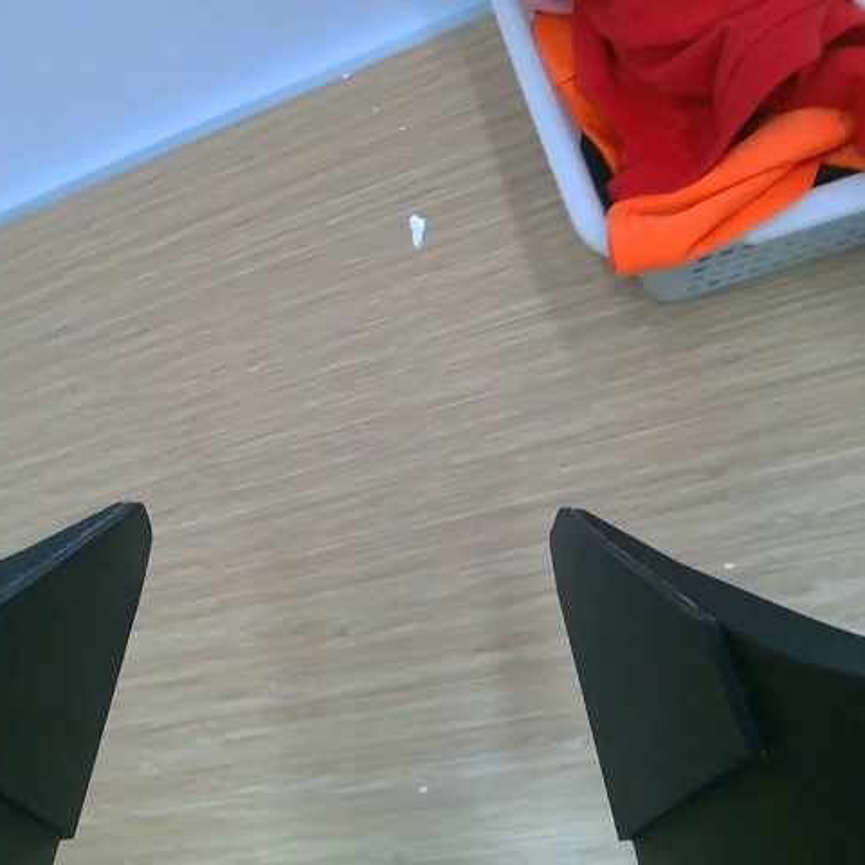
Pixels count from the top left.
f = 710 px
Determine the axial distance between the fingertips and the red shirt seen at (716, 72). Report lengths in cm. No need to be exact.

About 21 centimeters

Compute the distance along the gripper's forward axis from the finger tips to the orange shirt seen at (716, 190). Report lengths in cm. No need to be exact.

About 18 centimeters

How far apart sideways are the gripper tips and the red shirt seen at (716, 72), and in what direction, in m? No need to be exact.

Right: 0.15 meters

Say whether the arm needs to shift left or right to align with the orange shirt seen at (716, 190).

Right

